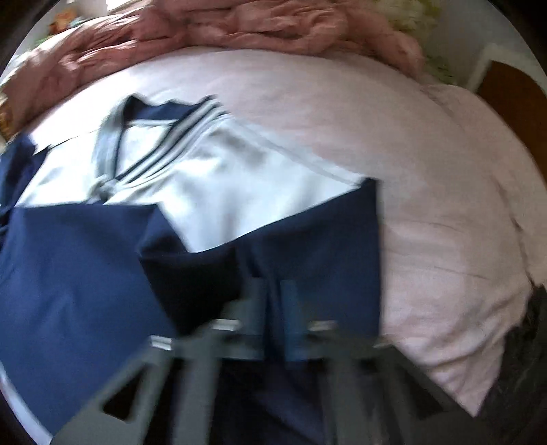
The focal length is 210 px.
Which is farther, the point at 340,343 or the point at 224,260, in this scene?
the point at 224,260

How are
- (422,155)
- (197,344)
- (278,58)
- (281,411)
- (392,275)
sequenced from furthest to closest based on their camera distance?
(278,58)
(422,155)
(392,275)
(281,411)
(197,344)

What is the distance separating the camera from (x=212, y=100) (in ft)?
0.657

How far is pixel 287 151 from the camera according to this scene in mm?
180

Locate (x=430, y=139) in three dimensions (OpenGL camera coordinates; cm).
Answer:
(24.0, 13.6, -22.8)

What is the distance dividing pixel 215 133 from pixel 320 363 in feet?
0.638

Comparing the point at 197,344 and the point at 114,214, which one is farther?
the point at 114,214

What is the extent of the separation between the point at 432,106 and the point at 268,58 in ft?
1.223

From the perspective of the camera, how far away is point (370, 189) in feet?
0.531

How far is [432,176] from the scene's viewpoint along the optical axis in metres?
0.187

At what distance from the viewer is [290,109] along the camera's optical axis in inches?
8.68

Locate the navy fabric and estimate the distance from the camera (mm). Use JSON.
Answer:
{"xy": [324, 246], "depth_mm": 139}

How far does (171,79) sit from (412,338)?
1.517 feet

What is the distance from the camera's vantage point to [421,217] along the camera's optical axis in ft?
0.511

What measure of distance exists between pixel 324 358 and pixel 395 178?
0.181 m

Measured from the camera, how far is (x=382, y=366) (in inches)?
2.14

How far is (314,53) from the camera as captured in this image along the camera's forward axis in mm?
328

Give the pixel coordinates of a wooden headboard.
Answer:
(506,98)

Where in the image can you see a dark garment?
(523, 358)

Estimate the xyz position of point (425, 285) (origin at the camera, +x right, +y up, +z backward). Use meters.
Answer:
(0.117, -0.042, -0.124)

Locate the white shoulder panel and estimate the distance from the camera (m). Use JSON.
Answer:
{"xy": [222, 177], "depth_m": 0.161}
